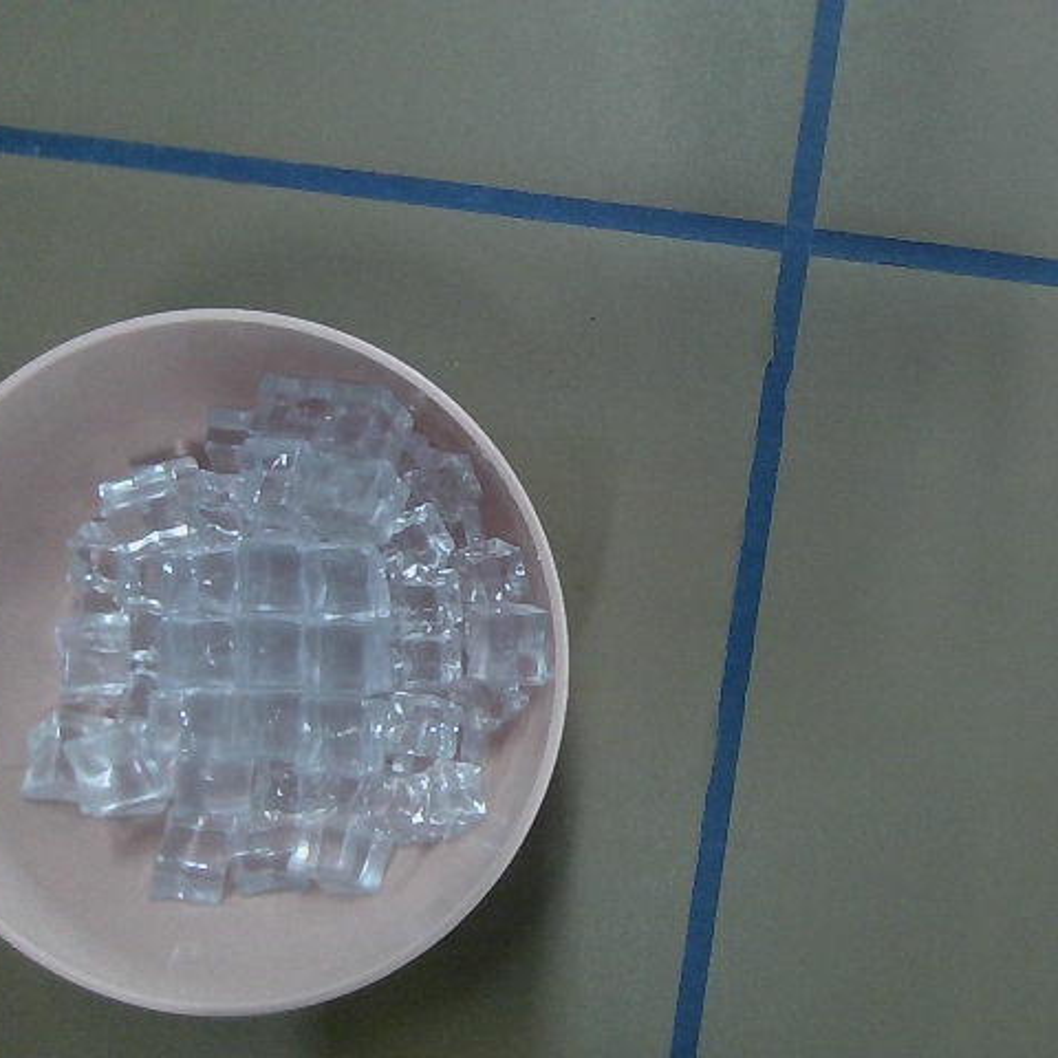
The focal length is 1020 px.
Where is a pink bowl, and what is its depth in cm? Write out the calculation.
Location: (115, 397)
Edges: (267, 314), (267, 1010)
Span in the image = 1010 − 314 = 696 px
Actual span ≈ 19.8 cm
Depth = focal length × actual span / span in the image = 1020 × 19.8 / 696 = 29.0 cm
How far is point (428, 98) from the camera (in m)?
0.38
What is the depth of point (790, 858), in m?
0.38
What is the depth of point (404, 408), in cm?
32.5
